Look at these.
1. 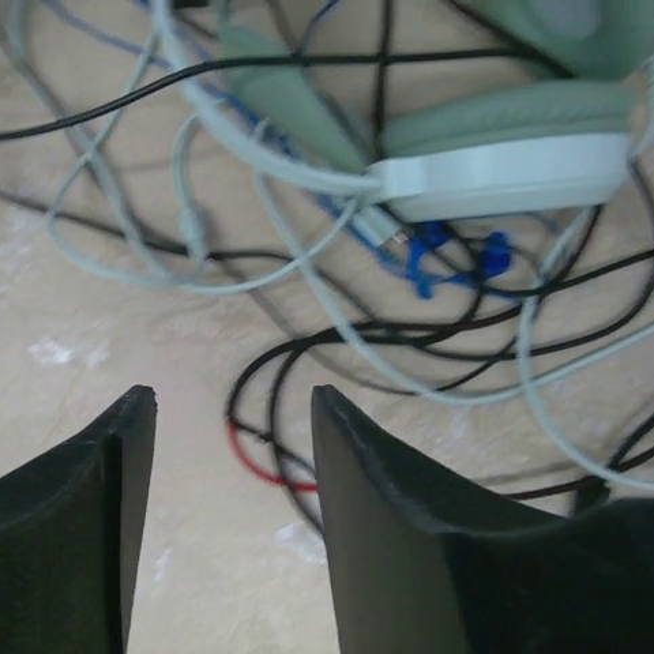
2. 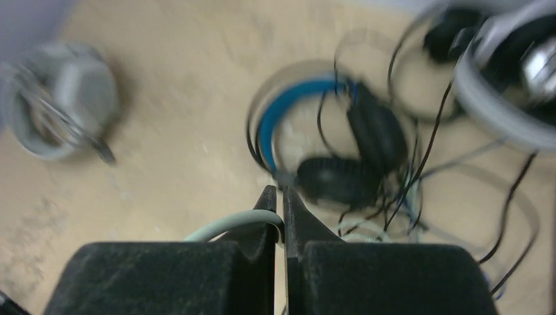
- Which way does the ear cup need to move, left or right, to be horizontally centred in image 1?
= left
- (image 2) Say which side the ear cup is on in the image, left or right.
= right
